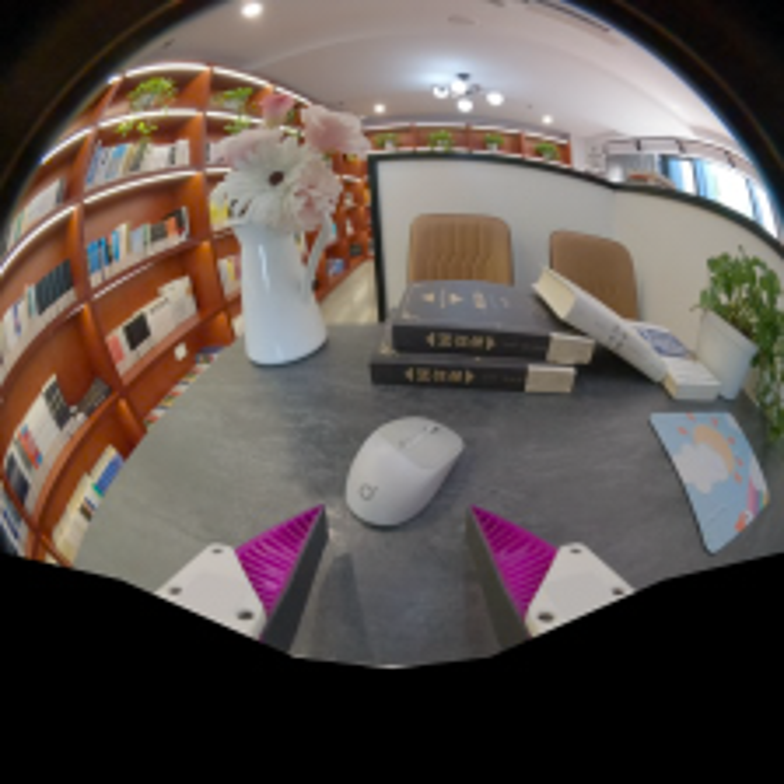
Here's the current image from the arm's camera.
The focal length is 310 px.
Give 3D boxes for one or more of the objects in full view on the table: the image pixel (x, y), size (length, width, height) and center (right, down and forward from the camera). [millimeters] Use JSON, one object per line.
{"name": "white computer mouse", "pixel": [404, 463], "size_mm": [93, 58, 39], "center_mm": [9, 60, 224]}

